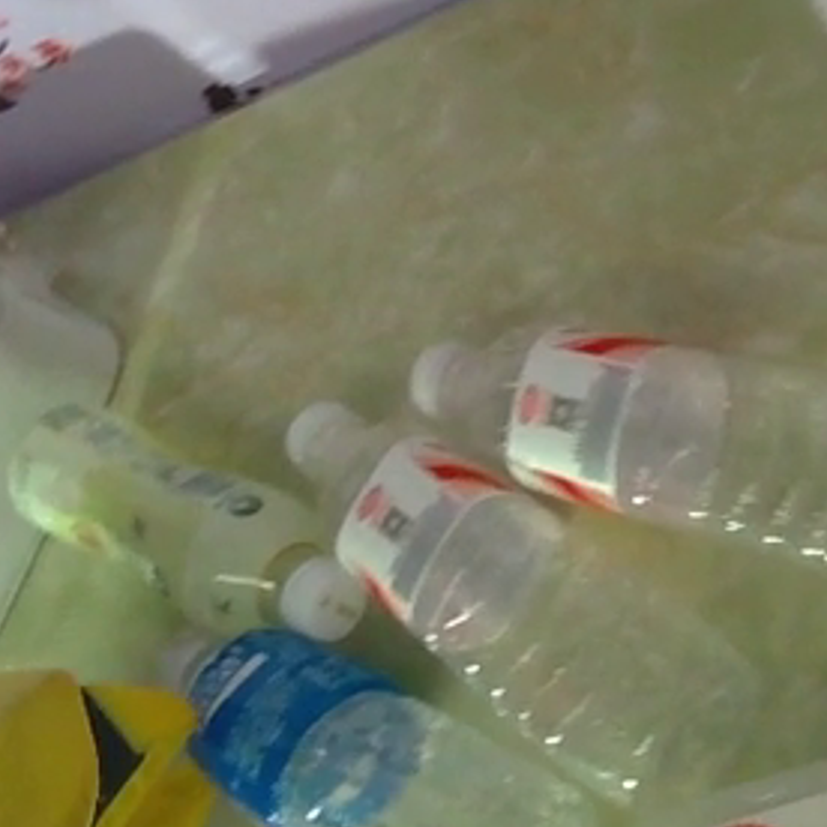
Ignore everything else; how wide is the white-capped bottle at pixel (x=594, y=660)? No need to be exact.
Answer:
7 cm
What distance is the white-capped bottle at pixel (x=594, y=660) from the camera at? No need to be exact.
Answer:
43 cm
